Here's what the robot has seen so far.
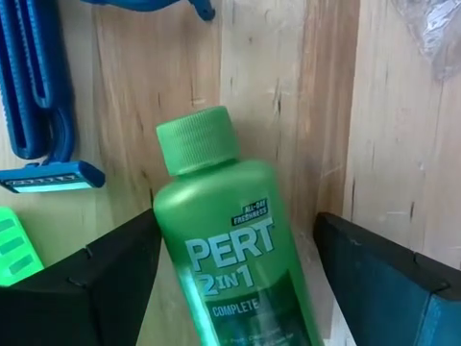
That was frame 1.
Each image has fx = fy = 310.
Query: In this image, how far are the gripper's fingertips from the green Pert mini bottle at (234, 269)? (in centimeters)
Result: 2.6cm
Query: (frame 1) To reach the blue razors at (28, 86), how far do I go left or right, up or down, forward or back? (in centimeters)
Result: 7.1cm left / 4.8cm up / 1.0cm forward
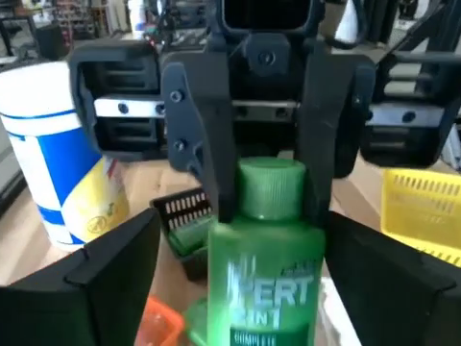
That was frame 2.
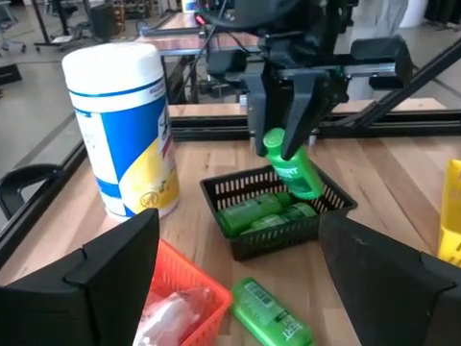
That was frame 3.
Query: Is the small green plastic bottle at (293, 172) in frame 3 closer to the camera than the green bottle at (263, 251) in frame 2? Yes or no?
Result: no
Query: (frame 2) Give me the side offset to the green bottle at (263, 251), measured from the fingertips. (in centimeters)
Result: 0.4cm right
